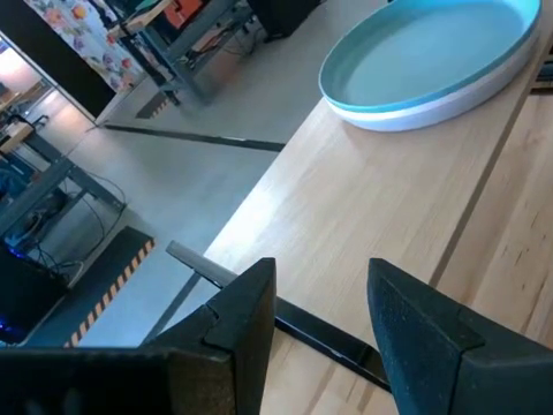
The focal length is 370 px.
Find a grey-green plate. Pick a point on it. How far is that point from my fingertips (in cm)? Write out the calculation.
Where the fingertips would meet: at (327, 275), depth: about 11.0 cm
Grey-green plate: at (427, 58), depth: about 35.2 cm
Ahead = object depth - fingertip depth = 35.2 - 11.0 = 24.2 cm
Right of the fingertips: about 11.8 cm
Down from the fingertips: about -16.3 cm
Distance = sqrt(ahead^2 + right^2 + down^2) = sqrt(24.2^2 + 11.8^2 + (-16.3)^2) = 31.5 cm
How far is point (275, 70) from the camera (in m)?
3.211
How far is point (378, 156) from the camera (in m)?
0.308
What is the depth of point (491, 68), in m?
0.270
